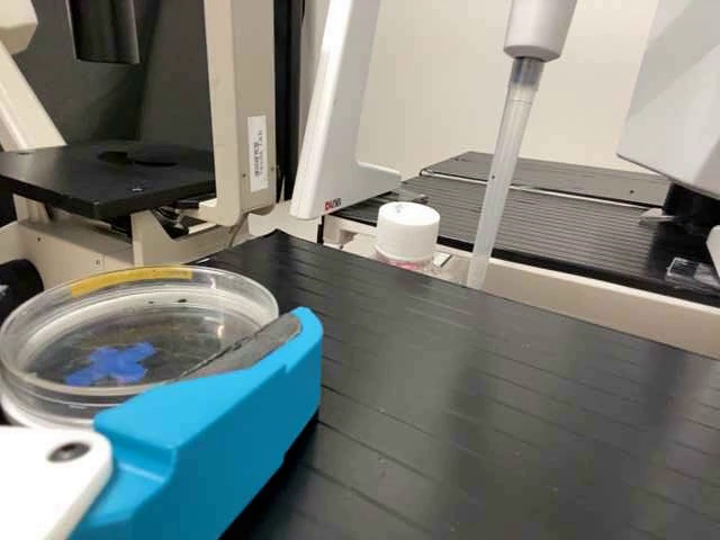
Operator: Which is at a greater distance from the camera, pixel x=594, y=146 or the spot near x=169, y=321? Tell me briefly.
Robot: I'd go with pixel x=594, y=146.
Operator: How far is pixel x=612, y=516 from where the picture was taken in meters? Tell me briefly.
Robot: Roughly 0.144m from the viewpoint.
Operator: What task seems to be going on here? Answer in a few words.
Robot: Handling a round lab dish
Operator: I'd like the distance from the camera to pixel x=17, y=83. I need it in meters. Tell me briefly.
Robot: The depth is 0.477m.
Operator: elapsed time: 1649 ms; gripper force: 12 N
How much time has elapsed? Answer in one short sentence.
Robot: The elapsed time is 1649 ms.
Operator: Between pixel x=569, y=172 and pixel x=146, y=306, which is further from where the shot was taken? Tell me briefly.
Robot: Pixel x=569, y=172 is further away.
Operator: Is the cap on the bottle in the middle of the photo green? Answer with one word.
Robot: No
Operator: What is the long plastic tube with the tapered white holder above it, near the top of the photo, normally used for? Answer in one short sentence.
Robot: It looks like a pipette, which is normally used to draw up and dispense liquids.
